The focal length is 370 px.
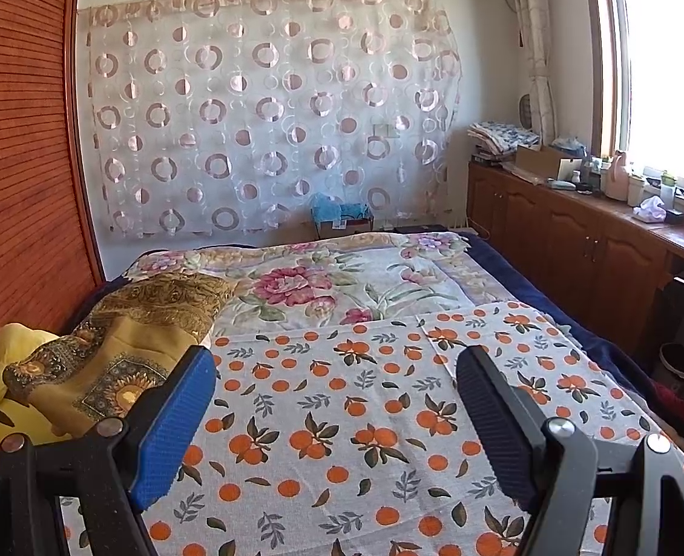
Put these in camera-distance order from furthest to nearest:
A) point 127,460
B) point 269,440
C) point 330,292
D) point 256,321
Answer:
point 330,292
point 256,321
point 269,440
point 127,460

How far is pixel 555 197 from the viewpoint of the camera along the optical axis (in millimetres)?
1538

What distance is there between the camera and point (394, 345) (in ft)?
1.633

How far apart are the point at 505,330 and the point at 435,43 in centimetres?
200.7

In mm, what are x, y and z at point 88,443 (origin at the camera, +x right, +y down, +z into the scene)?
(-58, 39, 65)

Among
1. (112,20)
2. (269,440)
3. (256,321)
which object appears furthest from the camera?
(112,20)

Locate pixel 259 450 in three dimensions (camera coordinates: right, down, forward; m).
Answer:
(-0.080, 0.172, 0.335)

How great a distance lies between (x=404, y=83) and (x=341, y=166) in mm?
628

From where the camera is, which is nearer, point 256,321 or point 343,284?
point 256,321

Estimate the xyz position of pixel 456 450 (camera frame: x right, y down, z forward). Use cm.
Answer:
(11.4, 17.4, 33.3)

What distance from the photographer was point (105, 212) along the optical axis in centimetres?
188.9

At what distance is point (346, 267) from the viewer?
134.1cm

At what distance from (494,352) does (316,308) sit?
68.0cm

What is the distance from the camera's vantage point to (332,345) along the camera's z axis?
501 mm

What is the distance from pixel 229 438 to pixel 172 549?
0.141 metres

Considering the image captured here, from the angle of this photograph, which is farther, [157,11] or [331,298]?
[157,11]

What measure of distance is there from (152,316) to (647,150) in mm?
2099

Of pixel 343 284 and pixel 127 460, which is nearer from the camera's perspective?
pixel 127 460

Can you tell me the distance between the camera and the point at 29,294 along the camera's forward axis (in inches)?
27.33

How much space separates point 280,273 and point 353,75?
128.7cm

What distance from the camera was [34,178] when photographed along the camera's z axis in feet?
2.381

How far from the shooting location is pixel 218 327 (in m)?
0.987

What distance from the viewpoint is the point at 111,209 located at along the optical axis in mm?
1891
